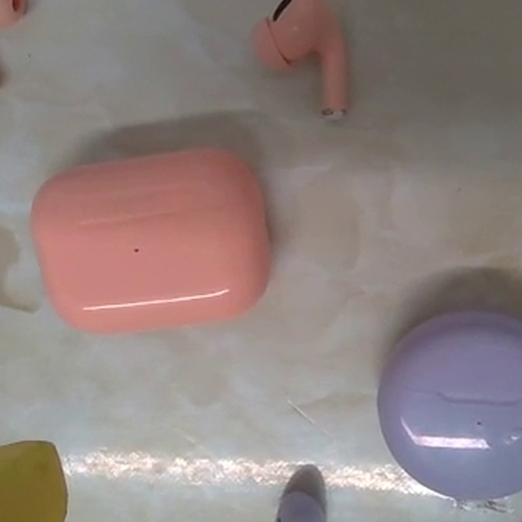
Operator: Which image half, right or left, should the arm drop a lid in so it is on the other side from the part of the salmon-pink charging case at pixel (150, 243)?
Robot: Right
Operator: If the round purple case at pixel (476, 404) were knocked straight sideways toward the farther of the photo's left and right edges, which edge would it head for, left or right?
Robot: Left
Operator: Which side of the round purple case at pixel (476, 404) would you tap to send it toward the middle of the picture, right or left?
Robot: Right
